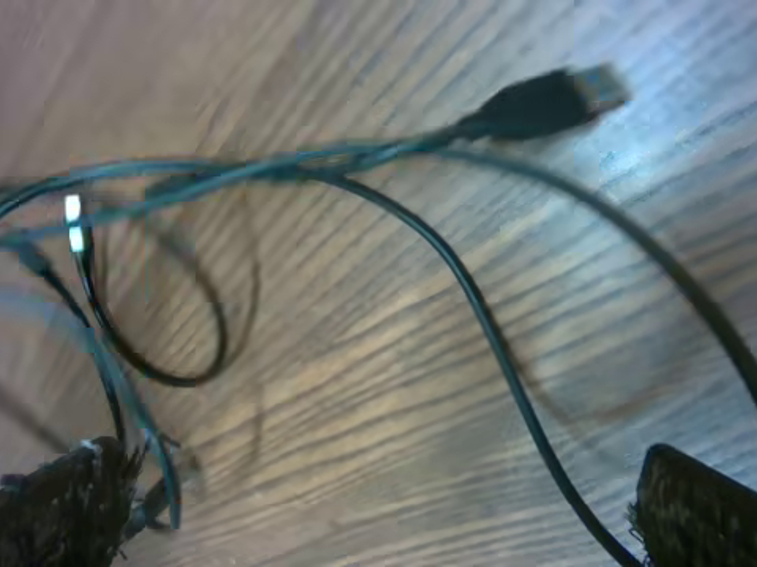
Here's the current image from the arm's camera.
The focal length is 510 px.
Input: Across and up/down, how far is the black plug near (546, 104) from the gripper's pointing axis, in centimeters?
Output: 4.8 to the right, 5.5 up
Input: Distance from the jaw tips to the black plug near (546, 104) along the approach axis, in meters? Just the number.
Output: 0.100
